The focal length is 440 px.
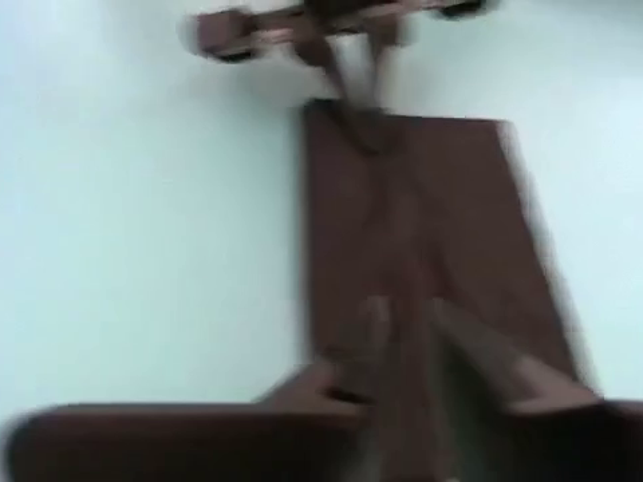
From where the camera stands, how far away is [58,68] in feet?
1.124

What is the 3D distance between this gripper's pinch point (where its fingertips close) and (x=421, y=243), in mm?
196

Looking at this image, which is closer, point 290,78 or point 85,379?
point 85,379

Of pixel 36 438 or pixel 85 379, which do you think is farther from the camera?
pixel 85 379

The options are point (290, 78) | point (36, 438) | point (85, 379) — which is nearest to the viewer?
point (36, 438)

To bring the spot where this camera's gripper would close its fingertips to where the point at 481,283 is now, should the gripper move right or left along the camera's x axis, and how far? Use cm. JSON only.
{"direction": "right", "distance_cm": 9.0}

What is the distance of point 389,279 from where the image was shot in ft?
0.915

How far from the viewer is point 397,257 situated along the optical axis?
288 millimetres

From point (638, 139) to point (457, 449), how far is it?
423mm

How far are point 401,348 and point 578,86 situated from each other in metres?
0.332

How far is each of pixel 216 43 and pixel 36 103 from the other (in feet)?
0.484

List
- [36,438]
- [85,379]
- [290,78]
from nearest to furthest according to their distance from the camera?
[36,438], [85,379], [290,78]

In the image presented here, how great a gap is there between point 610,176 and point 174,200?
0.350 meters

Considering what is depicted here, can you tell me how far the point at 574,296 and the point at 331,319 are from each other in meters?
0.176

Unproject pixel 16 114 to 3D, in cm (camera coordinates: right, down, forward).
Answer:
(-21.0, -8.7, 31.9)

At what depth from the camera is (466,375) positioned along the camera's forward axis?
0.230ft

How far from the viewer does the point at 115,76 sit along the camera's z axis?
13.60 inches

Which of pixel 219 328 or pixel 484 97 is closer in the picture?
pixel 219 328

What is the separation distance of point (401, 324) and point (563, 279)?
13.4cm

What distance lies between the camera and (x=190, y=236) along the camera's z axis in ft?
0.944

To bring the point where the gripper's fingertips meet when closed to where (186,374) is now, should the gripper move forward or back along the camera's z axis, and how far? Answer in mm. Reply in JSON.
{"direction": "forward", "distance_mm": 139}

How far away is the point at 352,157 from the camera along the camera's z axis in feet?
1.062

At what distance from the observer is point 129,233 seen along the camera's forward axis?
28.4cm

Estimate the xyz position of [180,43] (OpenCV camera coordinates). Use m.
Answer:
(-0.116, -0.163, 0.370)

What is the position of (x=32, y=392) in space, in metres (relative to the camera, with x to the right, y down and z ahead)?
(-0.146, 0.078, 0.234)

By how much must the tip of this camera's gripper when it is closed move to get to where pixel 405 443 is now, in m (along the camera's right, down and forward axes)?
(0.024, 0.089, 0.119)

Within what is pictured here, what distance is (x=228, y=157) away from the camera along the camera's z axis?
0.321 meters
